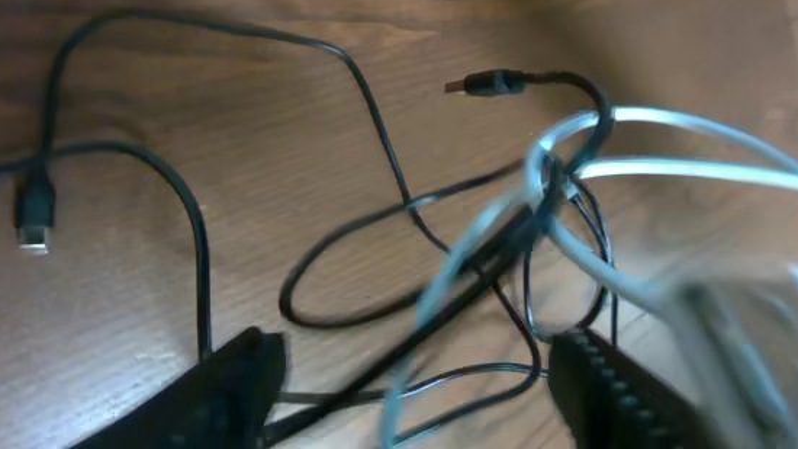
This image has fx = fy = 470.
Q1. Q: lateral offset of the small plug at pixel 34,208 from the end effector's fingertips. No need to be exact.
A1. 14 cm left.

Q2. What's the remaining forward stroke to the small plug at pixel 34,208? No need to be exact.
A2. 8 cm.

